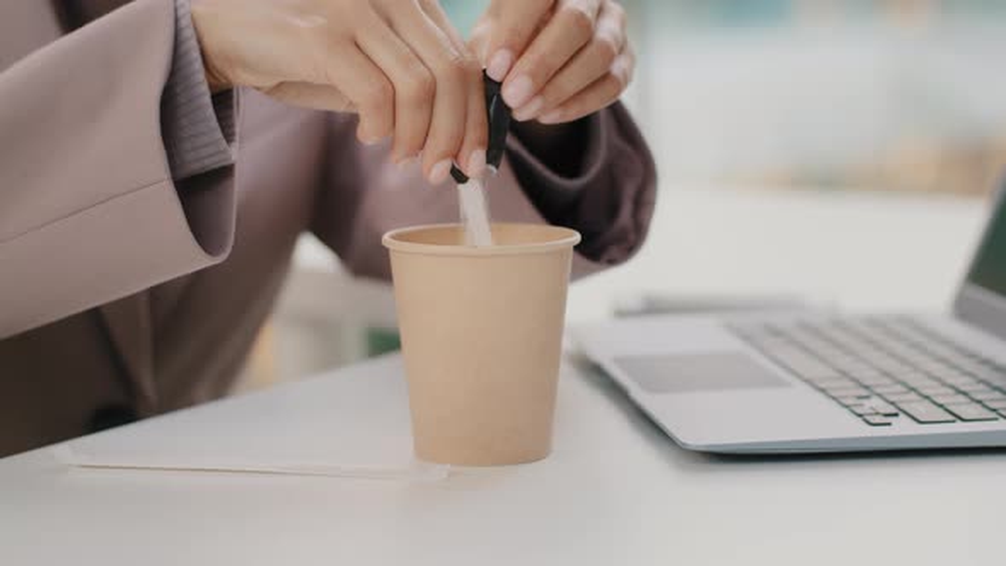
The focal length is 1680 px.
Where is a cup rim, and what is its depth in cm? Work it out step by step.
Position in the image: (479, 251)
Edge pixels: (381, 241), (578, 241)
Size in pixels = 578 − 381 = 197 px
Physical size ≈ 7.8 cm
Distance = focal length × physical size ÷ size in pixels = 1680 × 7.8 ÷ 197 = 66.5 cm
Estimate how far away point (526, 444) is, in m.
0.682
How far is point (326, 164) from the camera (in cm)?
99.6
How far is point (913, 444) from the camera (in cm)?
67.4
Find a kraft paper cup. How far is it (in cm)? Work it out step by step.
Position in the image: (481, 338)
Edge pixels: (483, 464), (493, 225)
Size in pixels = √((493 − 483)² + (464 − 225)²) = 239 px
Physical size ≈ 9.4 cm
Distance = focal length × physical size ÷ size in pixels = 1680 × 9.4 ÷ 239 = 66.1 cm
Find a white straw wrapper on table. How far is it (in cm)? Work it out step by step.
Position in the image: (254, 466)
Edge pixels: (57, 459), (449, 473)
Size in pixels = √((449 − 57)² + (473 − 459)²) = 392 px
Physical size ≈ 15.9 cm
Distance = focal length × physical size ÷ size in pixels = 1680 × 15.9 ÷ 392 = 68.1 cm
